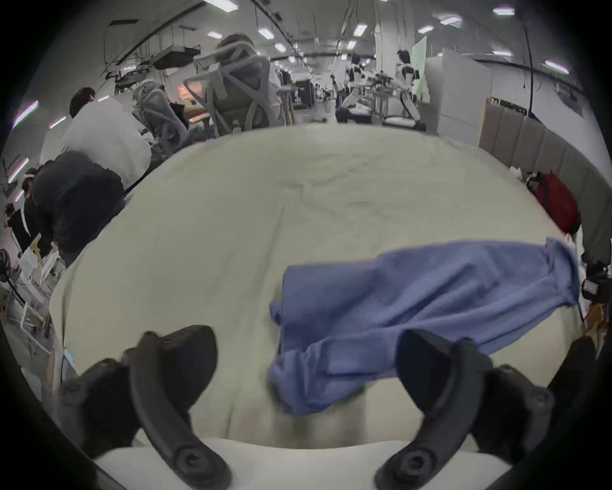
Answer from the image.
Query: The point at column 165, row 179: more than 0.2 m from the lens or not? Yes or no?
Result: yes
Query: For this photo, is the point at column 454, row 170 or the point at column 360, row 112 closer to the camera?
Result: the point at column 454, row 170
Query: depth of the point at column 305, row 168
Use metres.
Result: ~0.389 m
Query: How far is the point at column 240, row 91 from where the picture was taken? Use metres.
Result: ~0.722 m
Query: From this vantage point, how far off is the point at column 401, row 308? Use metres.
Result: ~0.138 m
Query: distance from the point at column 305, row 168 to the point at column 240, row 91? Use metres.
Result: ~0.839 m
